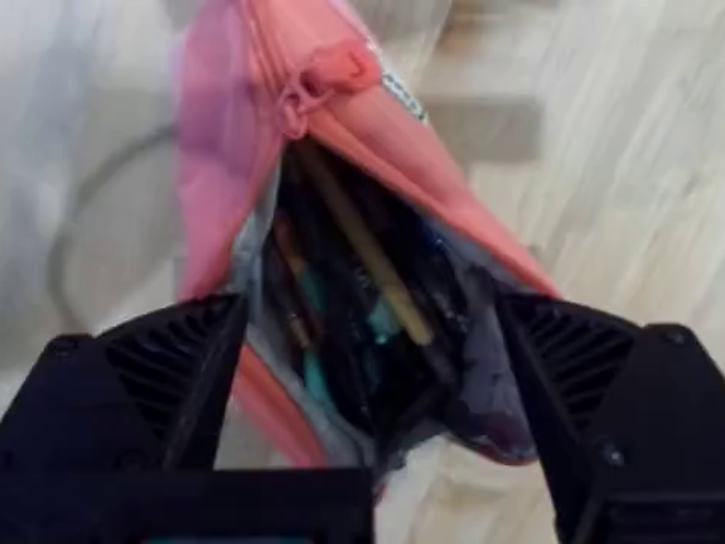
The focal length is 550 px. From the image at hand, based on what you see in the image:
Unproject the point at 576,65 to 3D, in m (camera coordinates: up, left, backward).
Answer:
(0.096, -0.100, -0.256)

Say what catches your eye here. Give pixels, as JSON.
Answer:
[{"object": "gaping bag", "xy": [230, 166]}]

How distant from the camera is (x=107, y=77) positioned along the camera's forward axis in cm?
24.6

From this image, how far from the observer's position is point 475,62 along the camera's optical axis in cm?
25.3

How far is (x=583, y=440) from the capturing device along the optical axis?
0.112 metres

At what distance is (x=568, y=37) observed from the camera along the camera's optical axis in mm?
252

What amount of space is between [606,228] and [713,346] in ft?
0.317

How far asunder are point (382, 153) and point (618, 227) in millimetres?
146

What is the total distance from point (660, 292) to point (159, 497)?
0.906ft

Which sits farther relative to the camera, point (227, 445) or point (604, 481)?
point (227, 445)

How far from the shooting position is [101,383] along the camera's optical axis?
0.128 metres

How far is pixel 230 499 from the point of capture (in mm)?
95

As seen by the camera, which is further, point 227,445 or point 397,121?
point 227,445

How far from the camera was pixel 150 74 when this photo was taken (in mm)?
247

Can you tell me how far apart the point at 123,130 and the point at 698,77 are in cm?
27.1

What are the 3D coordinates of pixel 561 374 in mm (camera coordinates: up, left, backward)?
(-26, -50, -138)

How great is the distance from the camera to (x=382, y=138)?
203mm

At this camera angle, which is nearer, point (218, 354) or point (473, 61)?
point (218, 354)
